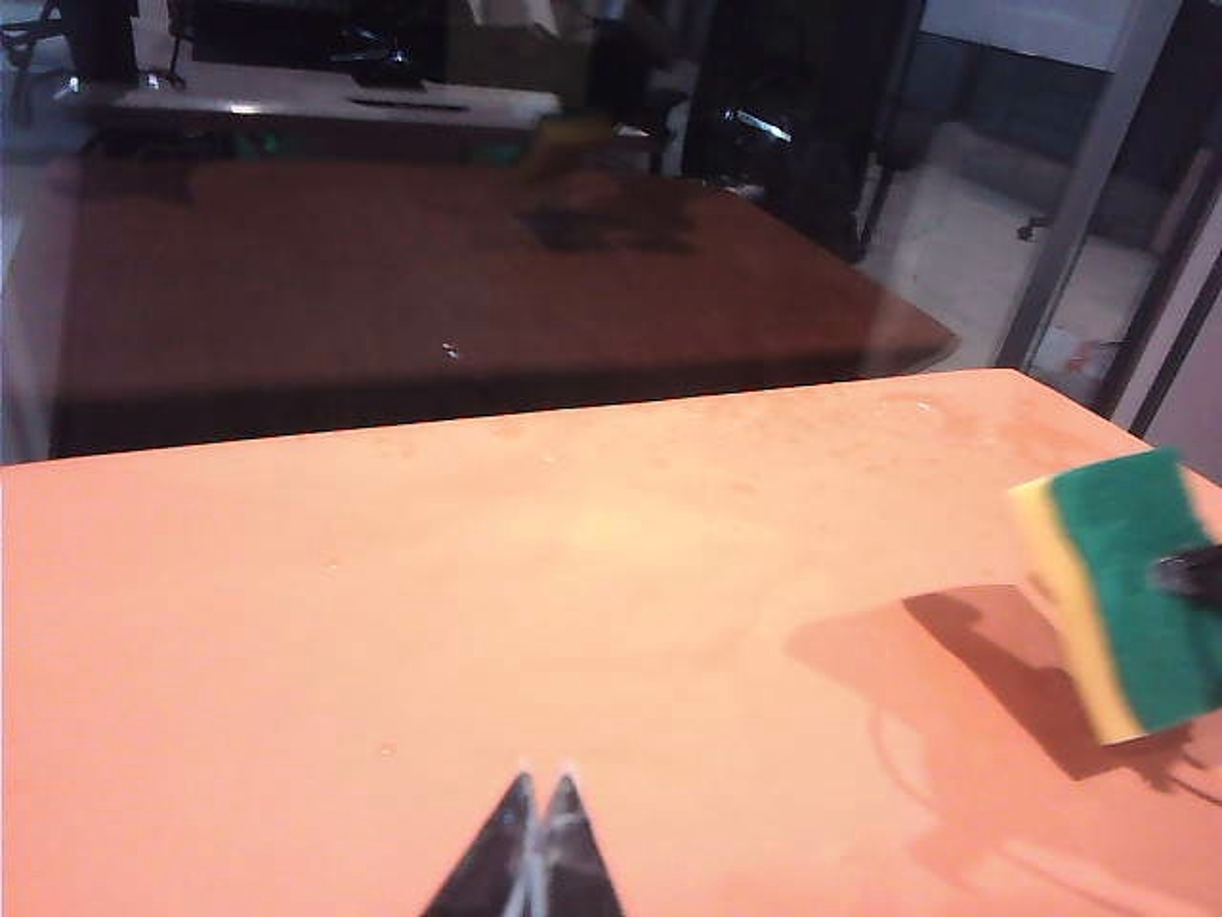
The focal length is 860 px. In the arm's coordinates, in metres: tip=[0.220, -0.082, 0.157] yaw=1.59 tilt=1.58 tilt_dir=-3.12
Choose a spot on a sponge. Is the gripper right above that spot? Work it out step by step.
Sponge: pixel (1125, 595)
Where the gripper would land: below the image
Offset right in the image ≈ 0.197 m
Offset up in the image ≈ 0.191 m
Image right, in the arm's axes = (cos(yaw), sin(yaw)) = (cos(1.59), sin(1.59)) = (-0.019, 1.000)
Image up, in the arm's axes = (-sin(yaw), cos(yaw)) = (-1.000, -0.019)
Move = offset right × image right + offset up × image up = 0.197 × (-0.019, 1.000) + 0.191 × (-1.000, -0.019) = (-0.195, 0.193) m
Target = tip + move = (0.220, -0.082) + (-0.195, 0.193) = (0.025, 0.111) m
Length of the move = √((-0.195)² + 0.193²) = 0.274 m
Lined up (within 0.02 m)? 0.274 ≥ 0.02, so no
